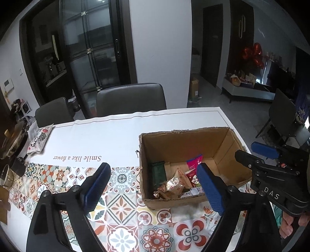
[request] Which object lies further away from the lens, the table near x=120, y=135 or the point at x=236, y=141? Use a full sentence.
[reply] As for the table near x=120, y=135 and the point at x=236, y=141, the farther away is the table near x=120, y=135.
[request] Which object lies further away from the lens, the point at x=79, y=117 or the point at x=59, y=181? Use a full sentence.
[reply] As for the point at x=79, y=117 and the point at x=59, y=181, the farther away is the point at x=79, y=117.
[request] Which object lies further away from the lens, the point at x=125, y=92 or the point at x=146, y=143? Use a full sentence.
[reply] As for the point at x=125, y=92 and the point at x=146, y=143, the farther away is the point at x=125, y=92.
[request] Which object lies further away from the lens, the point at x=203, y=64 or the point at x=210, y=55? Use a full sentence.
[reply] As for the point at x=203, y=64 and the point at x=210, y=55, the farther away is the point at x=203, y=64.
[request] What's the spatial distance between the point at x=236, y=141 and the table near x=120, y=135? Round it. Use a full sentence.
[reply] Measured point to point, the point at x=236, y=141 and the table near x=120, y=135 are 42 centimeters apart.
